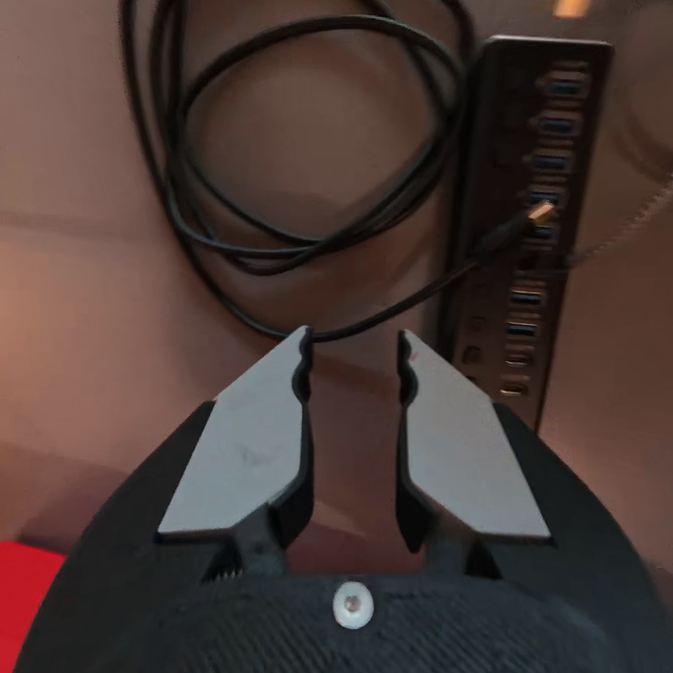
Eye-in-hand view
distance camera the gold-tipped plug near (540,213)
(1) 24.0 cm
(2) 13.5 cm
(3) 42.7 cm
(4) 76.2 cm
(2)
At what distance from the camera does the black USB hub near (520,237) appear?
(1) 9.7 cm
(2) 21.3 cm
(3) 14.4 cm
(3)
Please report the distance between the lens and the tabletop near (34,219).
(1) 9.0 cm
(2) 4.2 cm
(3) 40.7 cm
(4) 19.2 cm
(4)
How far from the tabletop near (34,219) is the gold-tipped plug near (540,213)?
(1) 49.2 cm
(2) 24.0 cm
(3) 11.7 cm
(2)
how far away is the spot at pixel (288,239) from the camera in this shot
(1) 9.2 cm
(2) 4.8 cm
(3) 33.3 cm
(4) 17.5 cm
(4)
